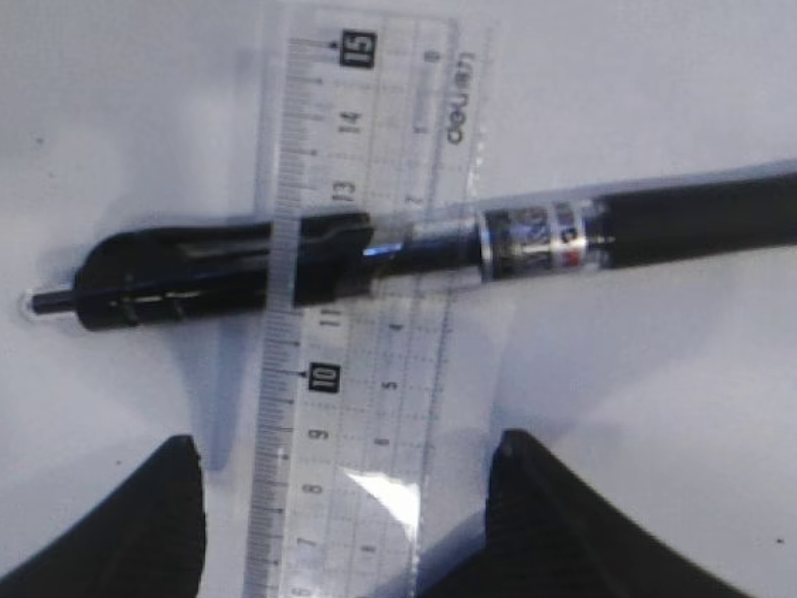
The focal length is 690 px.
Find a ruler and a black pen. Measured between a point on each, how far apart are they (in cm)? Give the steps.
Ruler: at (374, 92), depth ≈ 10.5 cm
Black pen: at (156, 274), depth ≈ 11.1 cm
Offset across the image ≈ 4.4 cm
Depth offset = 11.1 - 10.5 = 0.6 cm
Distance = √(offset across the image² + depth offset²) = √(4.4² + 0.6²) = 4.4 cm
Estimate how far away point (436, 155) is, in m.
0.108
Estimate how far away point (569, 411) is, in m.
0.121
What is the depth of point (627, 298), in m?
0.115
